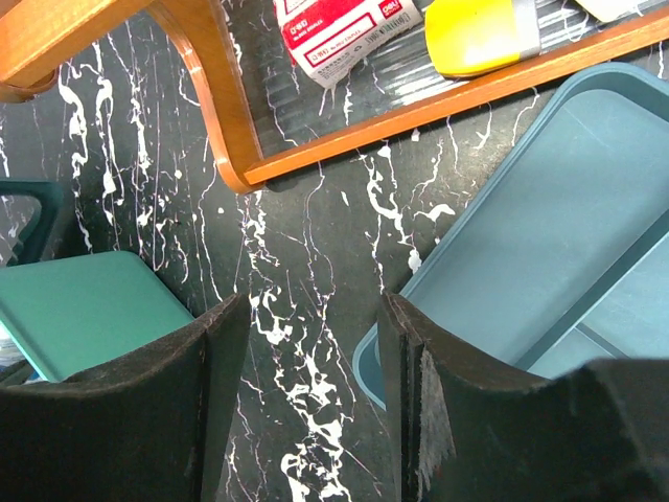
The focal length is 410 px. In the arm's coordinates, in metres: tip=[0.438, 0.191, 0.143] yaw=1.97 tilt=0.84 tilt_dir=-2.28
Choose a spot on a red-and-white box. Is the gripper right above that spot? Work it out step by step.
Red-and-white box: at (340, 36)
Going straight down, the gripper lands at: (404, 255)
Offset right in the image: about -0.029 m
Offset up in the image: about 0.122 m
Image right, in the arm's axes = (cos(yaw), sin(yaw)) = (cos(1.97), sin(1.97)) = (-0.389, 0.921)
Image up, in the arm's axes = (-sin(yaw), cos(yaw)) = (-0.921, -0.389)
Move = offset right * image right + offset up * image up = -0.029 * (-0.389, 0.921) + 0.122 * (-0.921, -0.389) = (-0.101, -0.074) m
Target = tip + move = (0.438, 0.191) + (-0.101, -0.074) = (0.337, 0.117) m
Distance to move = sqrt((-0.101)^2 + (-0.074)^2) = 0.125 m
Lined up (within 0.02 m)? 0.125 >= 0.02, so no
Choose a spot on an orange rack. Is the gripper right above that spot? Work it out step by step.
Orange rack: at (221, 126)
Going straight down, the gripper lands at: (404, 255)
Offset right in the image: about -0.107 m
Offset up in the image: about 0.079 m
Image right, in the arm's axes = (cos(yaw), sin(yaw)) = (cos(1.97), sin(1.97)) = (-0.389, 0.921)
Image up, in the arm's axes = (-sin(yaw), cos(yaw)) = (-0.921, -0.389)
Move = offset right * image right + offset up * image up = -0.107 * (-0.389, 0.921) + 0.079 * (-0.921, -0.389) = (-0.031, -0.129) m
Target = tip + move = (0.438, 0.191) + (-0.031, -0.129) = (0.407, 0.062) m
Distance to move = sqrt((-0.031)^2 + (-0.129)^2) = 0.133 m
Lined up (within 0.02 m)? 0.133 >= 0.02, so no
